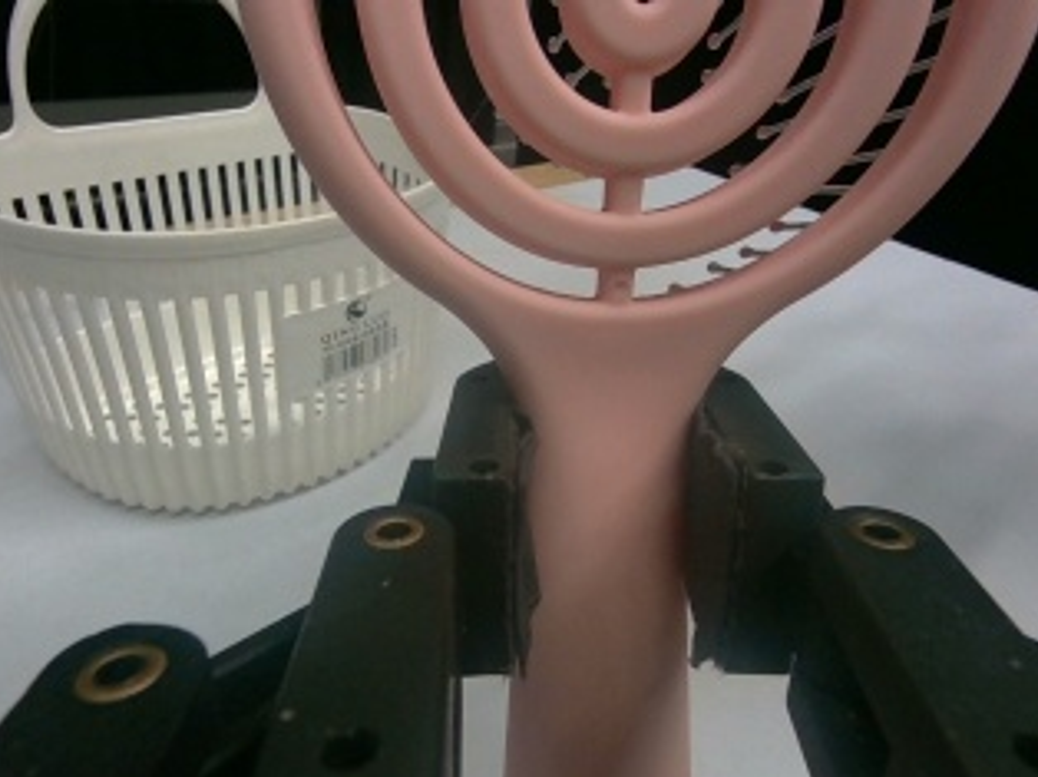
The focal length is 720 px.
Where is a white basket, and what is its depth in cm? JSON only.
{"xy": [209, 332], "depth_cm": 21.2}
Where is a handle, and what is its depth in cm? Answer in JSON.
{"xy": [14, 81], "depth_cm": 21.9}
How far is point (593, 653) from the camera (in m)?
0.093
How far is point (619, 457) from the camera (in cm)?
8.8
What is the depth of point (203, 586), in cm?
21.5
